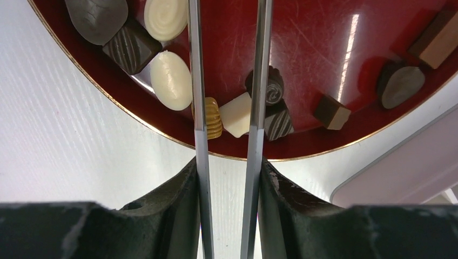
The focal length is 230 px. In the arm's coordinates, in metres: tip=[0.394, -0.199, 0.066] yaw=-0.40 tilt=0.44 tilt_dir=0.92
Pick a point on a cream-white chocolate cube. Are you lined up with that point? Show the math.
Cream-white chocolate cube: at (236, 110)
Where the gripper would land: (223, 131)
Offset right in the image ≈ 0.009 m
Offset up in the image ≈ 0.021 m
Image right, in the arm's axes = (cos(yaw), sin(yaw)) = (cos(-0.40), sin(-0.40)) = (0.921, -0.389)
Image up, in the arm's axes = (-sin(yaw), cos(yaw)) = (0.389, 0.921)
Move = offset right · image right + offset up · image up = 0.009 · (0.921, -0.389) + 0.021 · (0.389, 0.921) = (0.016, 0.016) m
New position = tip + move = (0.394, -0.199) + (0.016, 0.016) = (0.410, -0.183) m
Distance to move = √(0.016² + 0.016²) = 0.023 m
Lined up (within 0.02 m)? 0.023 ≥ 0.02, so no
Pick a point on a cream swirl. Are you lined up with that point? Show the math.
Cream swirl: at (166, 12)
Where the gripper would land: (223, 131)
Offset right in the image ≈ -0.034 m
Offset up in the image ≈ 0.085 m
Image right, in the arm's axes = (cos(yaw), sin(yaw)) = (cos(-0.40), sin(-0.40)) = (0.921, -0.389)
Image up, in the arm's axes = (-sin(yaw), cos(yaw)) = (0.389, 0.921)
Move = offset right · image right + offset up · image up = -0.034 · (0.921, -0.389) + 0.085 · (0.389, 0.921) = (0.002, 0.092) m
New position = tip + move = (0.394, -0.199) + (0.002, 0.092) = (0.396, -0.107) m
Distance to move = √(0.002² + 0.092²) = 0.092 m
Lined up (within 0.02 m)? 0.092 ≥ 0.02, so no
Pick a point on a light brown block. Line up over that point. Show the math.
Light brown block: at (331, 113)
Where the gripper would land: (223, 131)
Offset right in the image ≈ 0.081 m
Offset up in the image ≈ 0.016 m
Image right, in the arm's axes = (cos(yaw), sin(yaw)) = (cos(-0.40), sin(-0.40)) = (0.921, -0.389)
Image up, in the arm's axes = (-sin(yaw), cos(yaw)) = (0.389, 0.921)
Move = offset right · image right + offset up · image up = 0.081 · (0.921, -0.389) + 0.016 · (0.389, 0.921) = (0.081, -0.017) m
New position = tip + move = (0.394, -0.199) + (0.081, -0.017) = (0.475, -0.216) m
Distance to move = √(0.081² + (-0.017)²) = 0.083 m
Lined up before the move (within 0.02 m)? 0.083 ≥ 0.02, so no
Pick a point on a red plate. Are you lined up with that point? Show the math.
Red plate: at (337, 37)
Where the gripper would land: (223, 131)
Offset right in the image ≈ 0.085 m
Offset up in the image ≈ 0.069 m
Image right, in the arm's axes = (cos(yaw), sin(yaw)) = (cos(-0.40), sin(-0.40)) = (0.921, -0.389)
Image up, in the arm's axes = (-sin(yaw), cos(yaw)) = (0.389, 0.921)
Move = offset right · image right + offset up · image up = 0.085 · (0.921, -0.389) + 0.069 · (0.389, 0.921) = (0.105, 0.030) m
New position = tip + move = (0.394, -0.199) + (0.105, 0.030) = (0.499, -0.169) m
Distance to move = √(0.105² + 0.030²) = 0.109 m
Lined up (within 0.02 m)? 0.109 ≥ 0.02, so no
